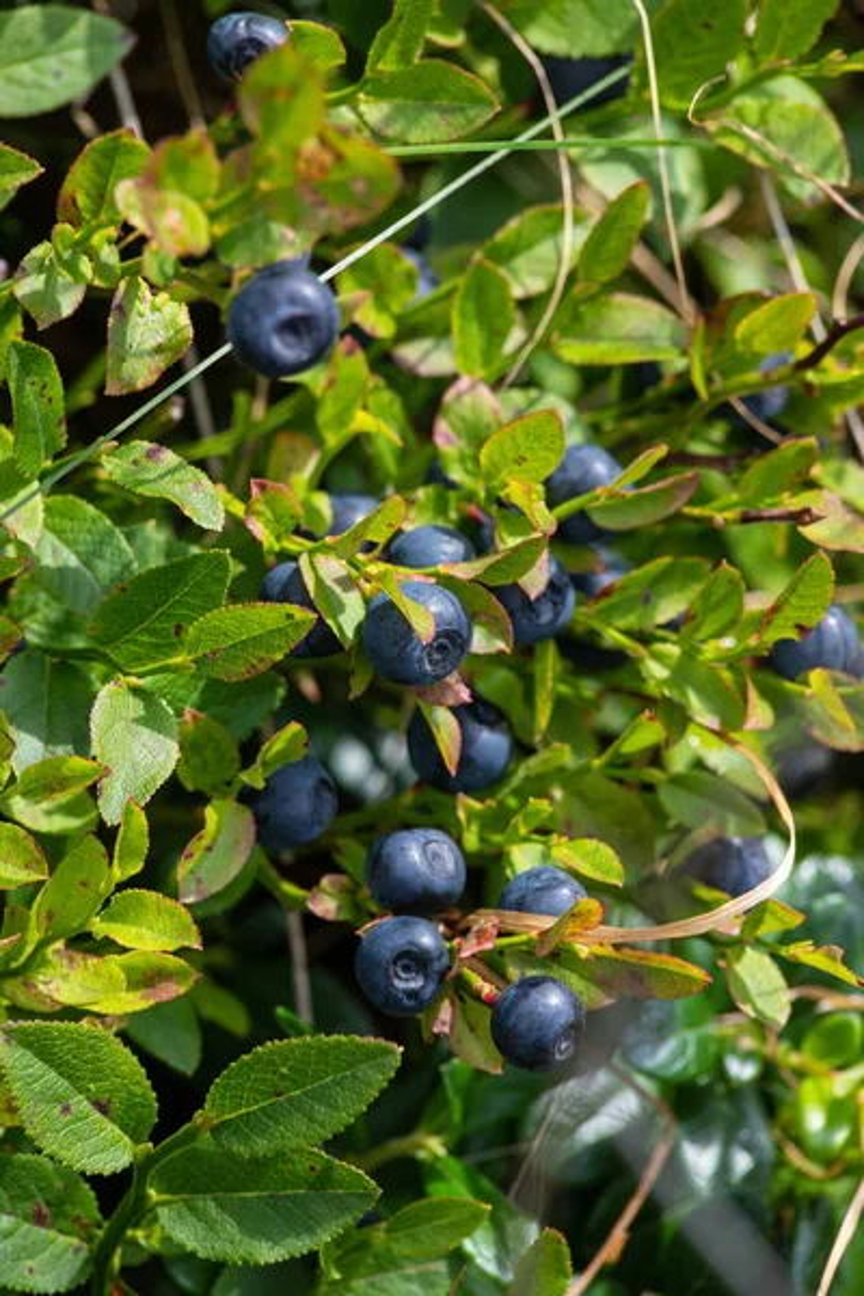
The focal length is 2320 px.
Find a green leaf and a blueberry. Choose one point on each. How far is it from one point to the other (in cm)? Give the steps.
Green leaf: pixel (255, 1202), depth ≈ 17.2 cm
Blueberry: pixel (284, 320), depth ≈ 16.3 cm
Gap in the image plane ≈ 6.4 cm
Depth gap = 17.2 − 16.3 = 0.9 cm
Total distance = √(gap in the image plane² + depth gap²) = √(6.4² + 0.9²) = 6.5 cm
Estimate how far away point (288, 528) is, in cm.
18.2
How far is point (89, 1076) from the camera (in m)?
0.17
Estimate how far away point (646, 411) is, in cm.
22.5
